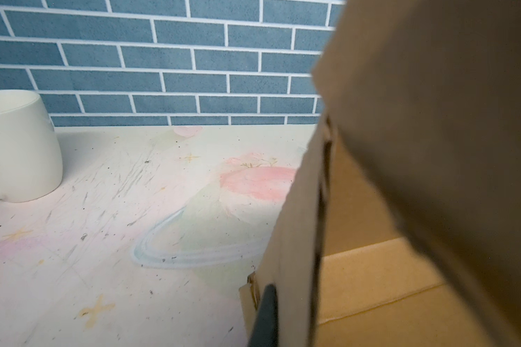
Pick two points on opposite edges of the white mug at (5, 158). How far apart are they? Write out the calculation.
True size ≈ 11.8 cm
Edges: (5, 90), (5, 200)
Size in pixels = 200 − 90 = 110 px
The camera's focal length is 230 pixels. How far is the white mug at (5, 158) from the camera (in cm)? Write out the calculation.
Depth = focal length × true size ÷ size in pixels = 230 × 11.8 ÷ 110 = 24.7 cm
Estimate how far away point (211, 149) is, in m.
0.399
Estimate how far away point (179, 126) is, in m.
0.459
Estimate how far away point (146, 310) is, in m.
0.190
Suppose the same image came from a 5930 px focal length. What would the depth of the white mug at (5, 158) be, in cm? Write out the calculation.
Depth = focal length × true size ÷ size in pixels = 5930 × 11.8 ÷ 110 = 636.1 cm
